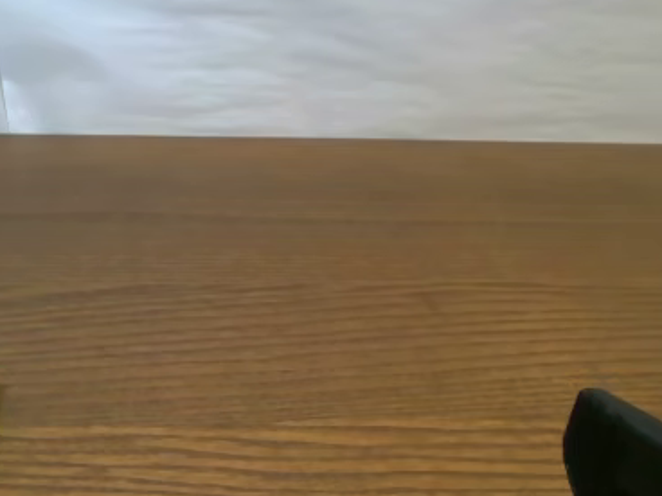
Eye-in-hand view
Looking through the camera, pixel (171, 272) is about 412 mm away.
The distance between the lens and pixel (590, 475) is 95 mm.
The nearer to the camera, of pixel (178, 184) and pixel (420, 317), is pixel (420, 317).
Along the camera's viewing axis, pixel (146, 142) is 591 mm out.
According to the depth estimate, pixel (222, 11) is 551 mm from the camera.
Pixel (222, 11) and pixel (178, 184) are 174 mm apart.
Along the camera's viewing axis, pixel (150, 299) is 385 mm out.
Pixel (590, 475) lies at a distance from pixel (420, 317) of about 300 mm.
